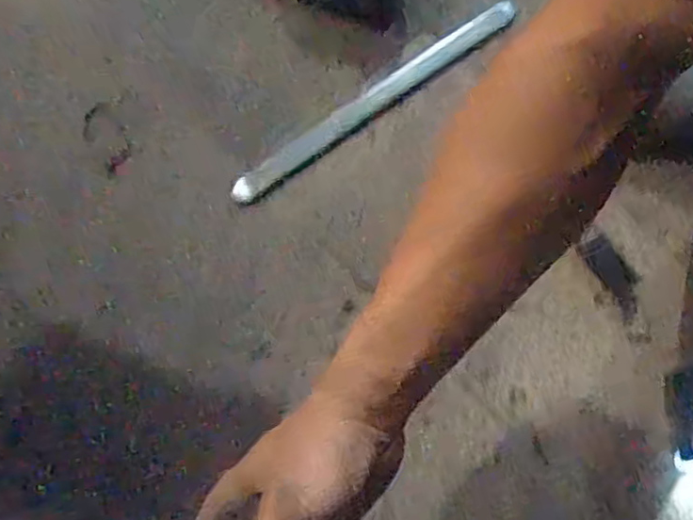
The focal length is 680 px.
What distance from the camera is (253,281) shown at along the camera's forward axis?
55.8cm

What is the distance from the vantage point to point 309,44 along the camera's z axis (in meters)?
0.572

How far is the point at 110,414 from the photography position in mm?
535

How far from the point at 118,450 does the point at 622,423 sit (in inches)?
15.03

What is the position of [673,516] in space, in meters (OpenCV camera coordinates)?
(0.250, 0.197, 0.492)

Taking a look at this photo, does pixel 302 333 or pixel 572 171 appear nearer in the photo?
pixel 572 171

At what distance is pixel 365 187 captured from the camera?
57.2 cm

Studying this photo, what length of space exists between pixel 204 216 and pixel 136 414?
15.7 centimetres

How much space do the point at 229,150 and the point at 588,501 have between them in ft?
1.314

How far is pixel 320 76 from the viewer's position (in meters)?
0.576

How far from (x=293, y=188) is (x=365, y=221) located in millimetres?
66

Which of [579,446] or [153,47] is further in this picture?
[153,47]

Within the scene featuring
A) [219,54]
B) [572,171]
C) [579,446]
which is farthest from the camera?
[219,54]

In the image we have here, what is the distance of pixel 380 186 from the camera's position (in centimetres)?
57.2

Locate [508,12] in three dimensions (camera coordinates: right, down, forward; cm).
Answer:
(14.5, -22.2, 58.5)

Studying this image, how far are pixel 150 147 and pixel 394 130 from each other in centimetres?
19.8

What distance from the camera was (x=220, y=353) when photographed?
551mm

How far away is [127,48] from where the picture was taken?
0.574 m

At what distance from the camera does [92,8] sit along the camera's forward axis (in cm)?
56.7

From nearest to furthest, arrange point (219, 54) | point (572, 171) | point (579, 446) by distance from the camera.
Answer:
point (572, 171)
point (579, 446)
point (219, 54)

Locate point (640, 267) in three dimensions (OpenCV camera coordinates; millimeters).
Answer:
(239, 6, 522)

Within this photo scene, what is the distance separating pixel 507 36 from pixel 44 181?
397mm

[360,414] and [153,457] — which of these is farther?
[153,457]
